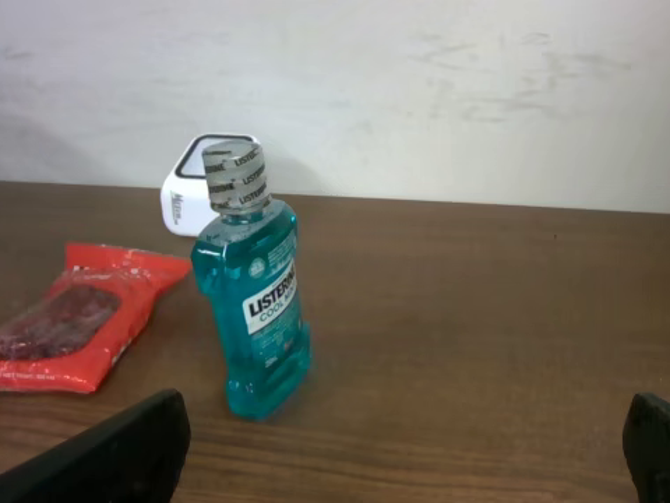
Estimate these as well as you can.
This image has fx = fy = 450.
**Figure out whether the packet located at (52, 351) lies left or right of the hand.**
left

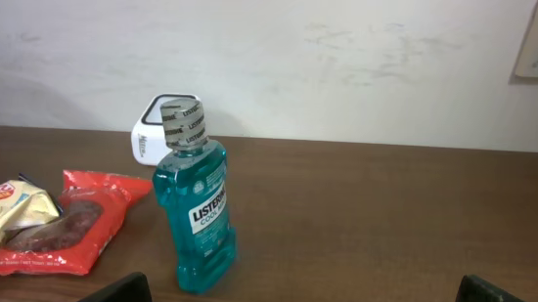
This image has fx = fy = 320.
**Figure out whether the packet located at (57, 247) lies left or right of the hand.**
left

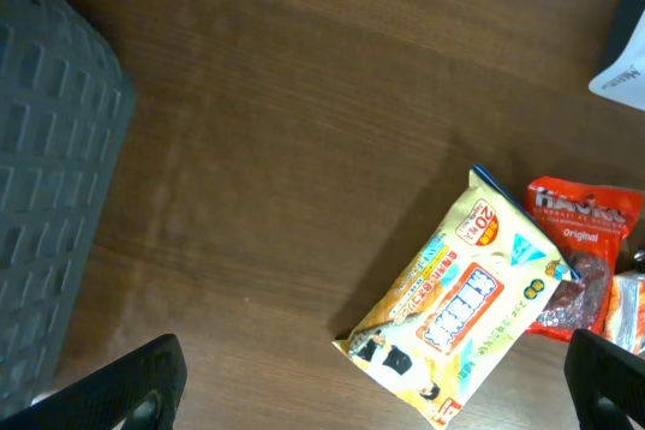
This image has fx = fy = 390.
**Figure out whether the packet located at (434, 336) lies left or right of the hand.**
right

